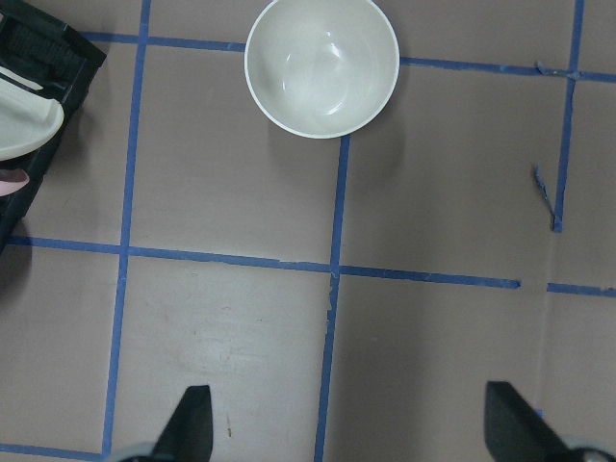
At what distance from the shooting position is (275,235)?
0.50 metres

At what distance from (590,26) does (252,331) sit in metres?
0.51

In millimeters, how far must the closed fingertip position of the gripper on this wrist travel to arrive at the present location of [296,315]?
343

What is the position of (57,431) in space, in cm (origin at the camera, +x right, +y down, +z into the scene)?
(-29.1, 23.0, 50.6)

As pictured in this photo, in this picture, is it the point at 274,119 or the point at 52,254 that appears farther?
the point at 52,254

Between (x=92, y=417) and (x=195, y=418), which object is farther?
(x=92, y=417)

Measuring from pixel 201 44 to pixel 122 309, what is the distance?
0.31 m

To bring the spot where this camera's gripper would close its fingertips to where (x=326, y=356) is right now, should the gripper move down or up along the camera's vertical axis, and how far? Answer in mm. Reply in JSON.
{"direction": "down", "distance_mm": 84}

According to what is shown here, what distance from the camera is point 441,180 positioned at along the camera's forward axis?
0.50m

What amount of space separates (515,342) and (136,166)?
1.535ft

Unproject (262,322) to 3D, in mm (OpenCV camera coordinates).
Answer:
(-56, 104, 501)

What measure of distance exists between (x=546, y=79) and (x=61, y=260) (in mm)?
582

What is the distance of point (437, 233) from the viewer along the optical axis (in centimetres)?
49.6

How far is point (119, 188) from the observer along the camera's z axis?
0.50 m

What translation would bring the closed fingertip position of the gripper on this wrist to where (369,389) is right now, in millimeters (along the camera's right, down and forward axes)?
(52, 120, 339)

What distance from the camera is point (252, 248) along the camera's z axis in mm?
501

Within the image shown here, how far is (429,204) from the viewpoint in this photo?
49.7 cm

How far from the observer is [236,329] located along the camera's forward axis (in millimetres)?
502

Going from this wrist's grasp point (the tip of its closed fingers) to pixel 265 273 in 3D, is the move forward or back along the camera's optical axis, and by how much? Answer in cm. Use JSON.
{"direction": "forward", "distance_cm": 34.1}

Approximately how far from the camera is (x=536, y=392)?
0.49 meters

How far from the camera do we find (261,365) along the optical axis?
19.75 inches

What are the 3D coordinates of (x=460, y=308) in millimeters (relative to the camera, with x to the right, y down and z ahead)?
(165, 87, 496)

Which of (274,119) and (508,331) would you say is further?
(508,331)

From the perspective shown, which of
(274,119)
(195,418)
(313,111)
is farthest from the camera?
(313,111)

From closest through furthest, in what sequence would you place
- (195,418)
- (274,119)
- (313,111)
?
1. (195,418)
2. (274,119)
3. (313,111)

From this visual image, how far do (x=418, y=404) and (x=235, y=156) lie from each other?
1.135ft

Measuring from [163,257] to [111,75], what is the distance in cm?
21.5
